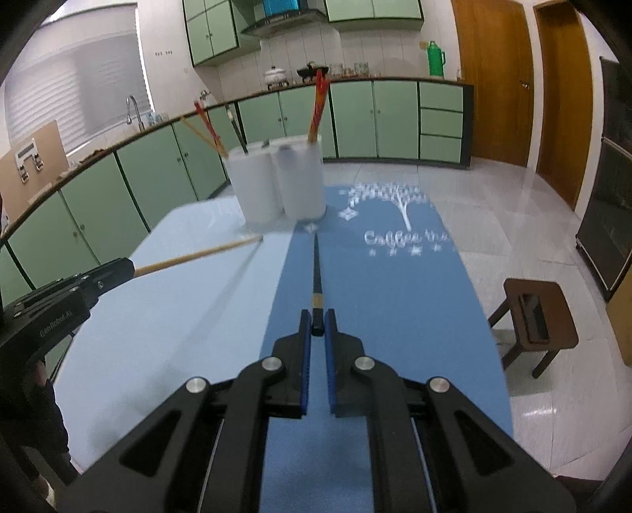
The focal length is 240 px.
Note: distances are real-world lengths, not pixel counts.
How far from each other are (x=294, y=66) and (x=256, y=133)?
90.3 cm

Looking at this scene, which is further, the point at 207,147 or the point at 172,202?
the point at 207,147

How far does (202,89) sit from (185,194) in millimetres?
1537

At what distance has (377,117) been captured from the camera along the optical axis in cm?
170.5

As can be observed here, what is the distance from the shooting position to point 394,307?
23.3 centimetres

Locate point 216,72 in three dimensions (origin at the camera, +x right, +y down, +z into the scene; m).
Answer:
(-1.227, -2.268, 2.112)

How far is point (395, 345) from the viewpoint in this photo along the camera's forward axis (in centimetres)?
20.1

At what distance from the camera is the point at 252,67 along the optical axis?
2.052 metres

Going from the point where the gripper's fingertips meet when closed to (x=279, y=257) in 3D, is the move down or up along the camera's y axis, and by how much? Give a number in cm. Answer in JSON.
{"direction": "up", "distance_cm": 3.7}

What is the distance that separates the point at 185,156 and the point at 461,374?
6.342ft

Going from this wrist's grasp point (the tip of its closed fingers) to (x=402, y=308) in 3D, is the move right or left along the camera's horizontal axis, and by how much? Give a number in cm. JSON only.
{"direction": "right", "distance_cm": 8.5}

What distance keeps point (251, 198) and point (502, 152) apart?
279.0 cm

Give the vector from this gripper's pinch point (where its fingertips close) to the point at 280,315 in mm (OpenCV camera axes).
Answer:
(-39, 23, 117)

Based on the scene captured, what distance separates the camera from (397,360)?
189mm

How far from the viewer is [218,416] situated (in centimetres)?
6.5

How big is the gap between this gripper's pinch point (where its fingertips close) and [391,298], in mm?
138

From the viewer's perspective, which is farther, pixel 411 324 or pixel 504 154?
pixel 504 154

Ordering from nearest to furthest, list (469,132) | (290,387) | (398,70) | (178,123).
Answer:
(290,387) → (178,123) → (469,132) → (398,70)

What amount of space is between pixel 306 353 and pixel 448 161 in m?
2.180

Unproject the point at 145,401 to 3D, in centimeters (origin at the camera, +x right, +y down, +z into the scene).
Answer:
(-17.9, 15.0, 17.1)

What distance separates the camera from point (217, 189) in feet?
6.393

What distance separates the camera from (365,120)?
1.756m

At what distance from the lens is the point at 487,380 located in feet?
0.498

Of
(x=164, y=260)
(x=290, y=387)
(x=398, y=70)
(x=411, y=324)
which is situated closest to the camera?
(x=290, y=387)

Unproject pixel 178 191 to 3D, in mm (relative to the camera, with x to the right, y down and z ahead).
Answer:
(-1004, -487, 1509)

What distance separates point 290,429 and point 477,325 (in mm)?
198

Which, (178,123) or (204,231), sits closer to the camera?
(204,231)
